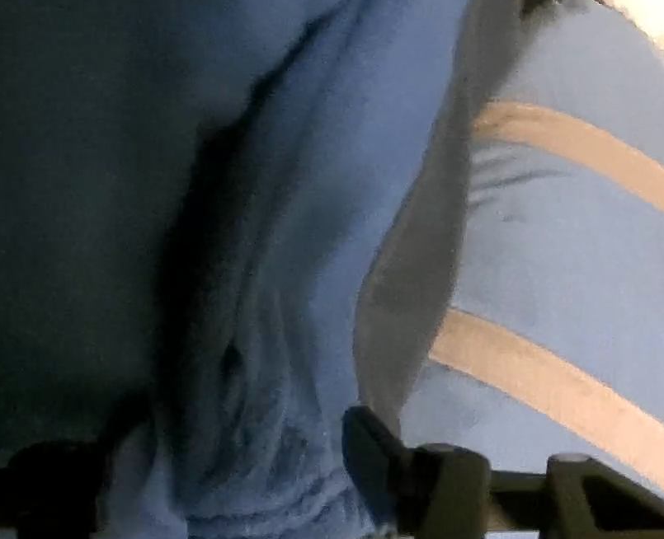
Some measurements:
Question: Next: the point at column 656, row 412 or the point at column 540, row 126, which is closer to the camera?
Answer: the point at column 656, row 412

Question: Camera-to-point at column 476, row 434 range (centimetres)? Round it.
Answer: 37 cm

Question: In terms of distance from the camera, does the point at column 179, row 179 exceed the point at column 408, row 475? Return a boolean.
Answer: true

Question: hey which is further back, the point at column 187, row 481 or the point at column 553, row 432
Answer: the point at column 553, row 432

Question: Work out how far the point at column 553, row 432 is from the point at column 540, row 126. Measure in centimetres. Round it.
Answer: 24 cm

